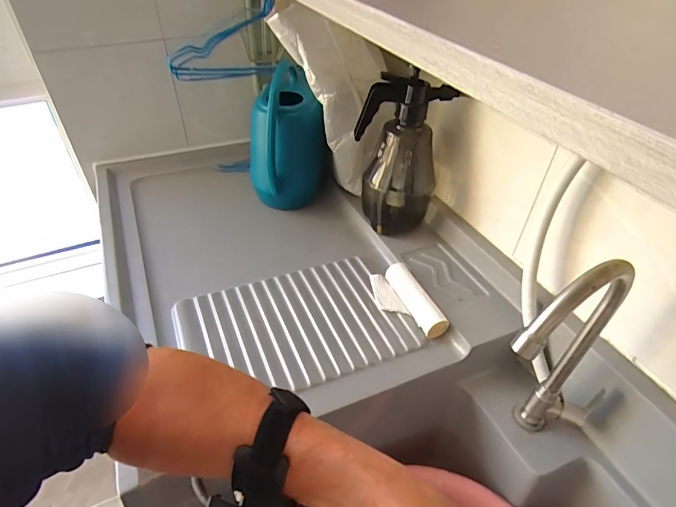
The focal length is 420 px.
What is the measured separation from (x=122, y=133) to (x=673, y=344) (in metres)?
1.284

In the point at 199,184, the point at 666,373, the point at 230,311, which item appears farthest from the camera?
the point at 199,184

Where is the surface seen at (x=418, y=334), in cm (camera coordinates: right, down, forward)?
(11.9, 12.0, 61.9)

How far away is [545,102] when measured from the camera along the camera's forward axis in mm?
152

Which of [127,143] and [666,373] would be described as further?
[127,143]

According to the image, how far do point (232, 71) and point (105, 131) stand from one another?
0.535 metres

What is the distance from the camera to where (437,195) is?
2.651 ft

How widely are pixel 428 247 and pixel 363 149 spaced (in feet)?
0.713

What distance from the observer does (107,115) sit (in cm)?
110.9

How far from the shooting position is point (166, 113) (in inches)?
40.65

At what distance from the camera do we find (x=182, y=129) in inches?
42.33

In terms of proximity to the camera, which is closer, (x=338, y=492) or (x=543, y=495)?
(x=338, y=492)

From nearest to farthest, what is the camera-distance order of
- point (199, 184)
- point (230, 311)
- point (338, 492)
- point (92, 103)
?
point (338, 492)
point (230, 311)
point (199, 184)
point (92, 103)

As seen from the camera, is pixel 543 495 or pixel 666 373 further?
pixel 543 495

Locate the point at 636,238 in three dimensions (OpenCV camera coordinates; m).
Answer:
(0.343, -0.018, 0.489)

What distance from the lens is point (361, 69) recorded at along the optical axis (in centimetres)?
70.3

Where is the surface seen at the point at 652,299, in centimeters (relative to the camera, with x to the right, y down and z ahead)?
(36.2, 5.3, 49.1)

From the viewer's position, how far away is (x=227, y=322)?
25.77 inches

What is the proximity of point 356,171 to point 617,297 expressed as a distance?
0.491 metres

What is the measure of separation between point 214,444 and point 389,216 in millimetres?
567

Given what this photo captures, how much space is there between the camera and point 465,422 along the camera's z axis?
2.134ft

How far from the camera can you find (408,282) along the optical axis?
0.666 m

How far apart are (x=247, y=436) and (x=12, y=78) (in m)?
1.101
